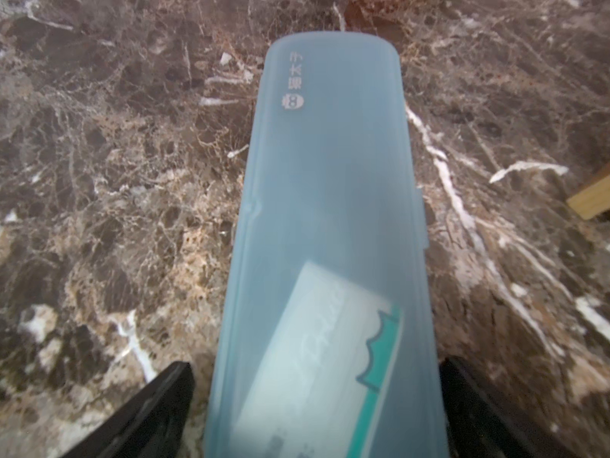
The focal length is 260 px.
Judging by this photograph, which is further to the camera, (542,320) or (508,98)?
(508,98)

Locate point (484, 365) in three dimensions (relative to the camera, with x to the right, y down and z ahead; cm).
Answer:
(7.0, 5.0, 9.8)

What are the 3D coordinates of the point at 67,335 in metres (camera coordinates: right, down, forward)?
(-0.098, 0.041, 0.108)

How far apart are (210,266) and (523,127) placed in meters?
0.180

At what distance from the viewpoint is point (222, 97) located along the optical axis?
0.156 meters

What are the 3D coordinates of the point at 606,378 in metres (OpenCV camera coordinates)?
(0.115, 0.053, 0.095)

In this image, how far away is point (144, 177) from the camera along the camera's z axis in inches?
5.36

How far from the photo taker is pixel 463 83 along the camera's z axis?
0.155 m

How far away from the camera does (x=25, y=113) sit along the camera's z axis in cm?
15.6

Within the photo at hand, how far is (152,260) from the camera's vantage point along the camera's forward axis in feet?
0.390

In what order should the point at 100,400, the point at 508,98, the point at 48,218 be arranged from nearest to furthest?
the point at 100,400 < the point at 48,218 < the point at 508,98

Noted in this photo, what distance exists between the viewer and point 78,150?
0.144 m

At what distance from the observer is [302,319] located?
90 mm

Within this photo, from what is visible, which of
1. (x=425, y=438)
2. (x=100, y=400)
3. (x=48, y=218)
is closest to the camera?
(x=425, y=438)

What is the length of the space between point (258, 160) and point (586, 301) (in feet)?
0.498

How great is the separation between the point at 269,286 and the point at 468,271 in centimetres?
8.7

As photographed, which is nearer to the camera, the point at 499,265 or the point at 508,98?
the point at 499,265

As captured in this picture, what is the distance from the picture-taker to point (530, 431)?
0.060m

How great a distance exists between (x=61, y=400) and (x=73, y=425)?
0.010m

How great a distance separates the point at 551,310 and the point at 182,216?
0.553ft

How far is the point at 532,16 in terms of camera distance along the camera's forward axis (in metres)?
0.177

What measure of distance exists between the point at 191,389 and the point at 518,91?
0.223m
